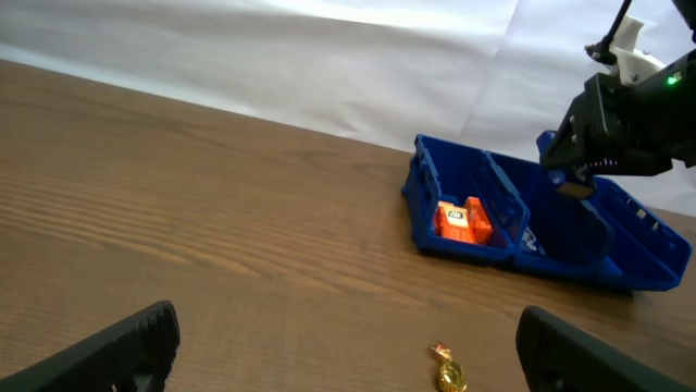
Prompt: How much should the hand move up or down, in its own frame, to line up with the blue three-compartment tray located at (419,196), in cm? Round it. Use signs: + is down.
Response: 11

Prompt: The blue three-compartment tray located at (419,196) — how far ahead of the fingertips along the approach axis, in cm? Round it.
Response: 31

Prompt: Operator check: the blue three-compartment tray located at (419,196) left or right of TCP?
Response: right

